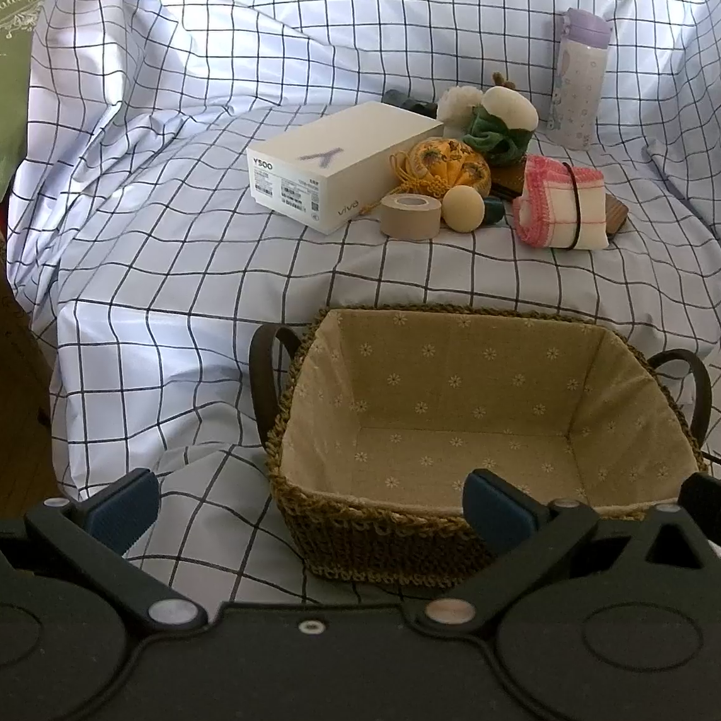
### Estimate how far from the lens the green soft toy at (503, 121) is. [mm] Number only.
355

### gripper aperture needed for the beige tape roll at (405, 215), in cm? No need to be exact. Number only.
5

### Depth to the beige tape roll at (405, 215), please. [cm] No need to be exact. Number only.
34

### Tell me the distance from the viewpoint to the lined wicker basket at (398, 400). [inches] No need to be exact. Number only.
14

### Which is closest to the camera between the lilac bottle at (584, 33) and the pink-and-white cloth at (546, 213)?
pink-and-white cloth

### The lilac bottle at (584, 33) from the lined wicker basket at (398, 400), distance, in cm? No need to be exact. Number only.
48

